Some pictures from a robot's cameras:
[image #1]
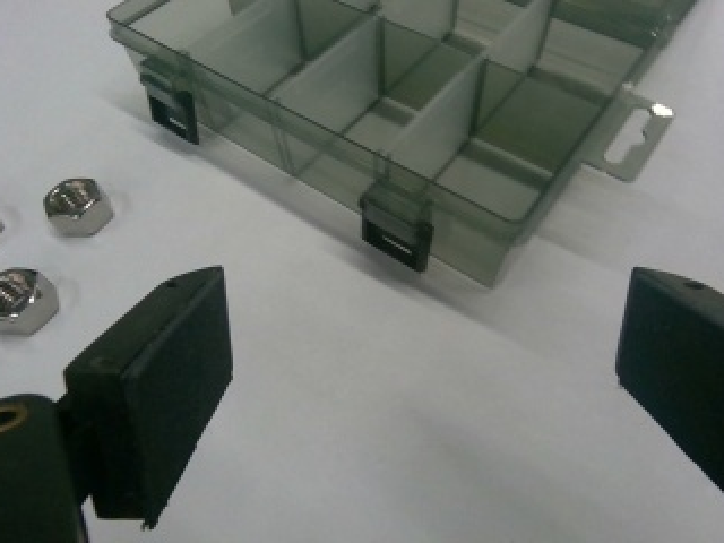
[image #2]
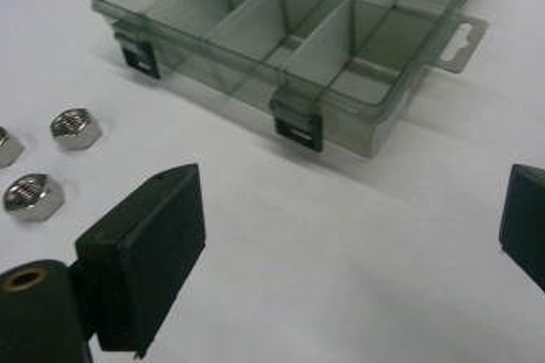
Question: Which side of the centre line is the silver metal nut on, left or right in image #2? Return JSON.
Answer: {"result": "left"}

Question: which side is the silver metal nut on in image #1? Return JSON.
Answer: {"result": "left"}

